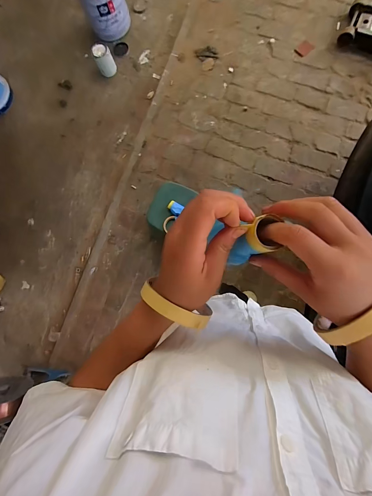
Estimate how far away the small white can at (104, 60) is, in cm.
152.6
